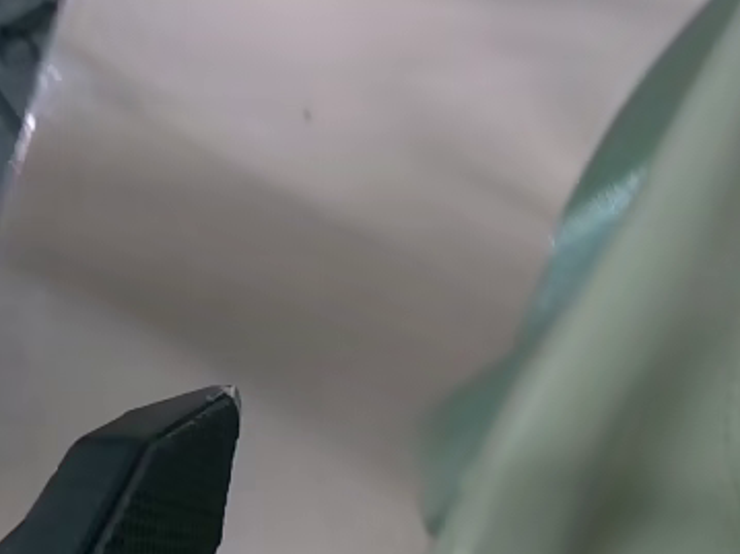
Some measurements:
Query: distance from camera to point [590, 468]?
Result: 9.1 centimeters.
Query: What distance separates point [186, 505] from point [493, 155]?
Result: 25.8 centimeters.
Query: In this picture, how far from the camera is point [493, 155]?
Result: 32.1 centimeters.
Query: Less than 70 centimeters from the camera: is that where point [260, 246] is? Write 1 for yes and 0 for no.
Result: 1
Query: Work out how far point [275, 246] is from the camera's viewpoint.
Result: 28.9 centimeters.
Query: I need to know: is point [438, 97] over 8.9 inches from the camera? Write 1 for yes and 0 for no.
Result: 1
